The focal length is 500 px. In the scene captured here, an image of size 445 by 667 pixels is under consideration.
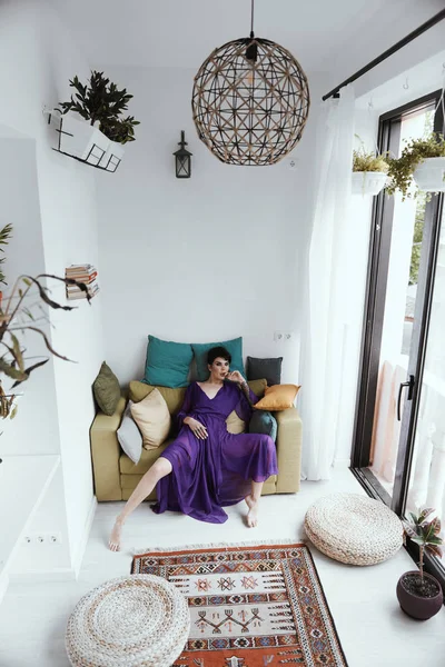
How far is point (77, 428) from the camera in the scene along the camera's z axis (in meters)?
2.97

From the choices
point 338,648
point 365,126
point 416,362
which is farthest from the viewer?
point 365,126

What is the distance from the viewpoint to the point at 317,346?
354 centimetres

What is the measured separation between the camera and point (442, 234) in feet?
8.92

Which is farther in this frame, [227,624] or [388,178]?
[388,178]

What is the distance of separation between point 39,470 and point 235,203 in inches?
89.5

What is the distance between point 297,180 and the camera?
146 inches

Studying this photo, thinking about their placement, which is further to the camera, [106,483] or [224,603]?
[106,483]

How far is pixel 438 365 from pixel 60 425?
2.06 metres

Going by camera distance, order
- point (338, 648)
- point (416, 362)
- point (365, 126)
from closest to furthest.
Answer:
point (338, 648), point (416, 362), point (365, 126)

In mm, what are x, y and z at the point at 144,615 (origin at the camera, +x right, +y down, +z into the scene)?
(-366, 1318, 2350)

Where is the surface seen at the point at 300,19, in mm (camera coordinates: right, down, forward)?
(422, -1689, 2703)

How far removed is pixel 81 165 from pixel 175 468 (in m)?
2.02

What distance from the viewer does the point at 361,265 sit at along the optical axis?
360 cm

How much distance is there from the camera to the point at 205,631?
2.46m

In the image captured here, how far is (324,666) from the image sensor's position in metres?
2.26

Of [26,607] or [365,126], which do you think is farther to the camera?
[365,126]

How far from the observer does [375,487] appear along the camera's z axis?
3693 millimetres

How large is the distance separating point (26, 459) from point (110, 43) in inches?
97.4

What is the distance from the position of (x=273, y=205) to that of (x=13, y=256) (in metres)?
2.02

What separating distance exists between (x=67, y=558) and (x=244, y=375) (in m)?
1.76

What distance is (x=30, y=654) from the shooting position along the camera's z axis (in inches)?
91.7

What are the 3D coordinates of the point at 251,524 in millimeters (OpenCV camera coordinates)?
(189, 1225, 3229)
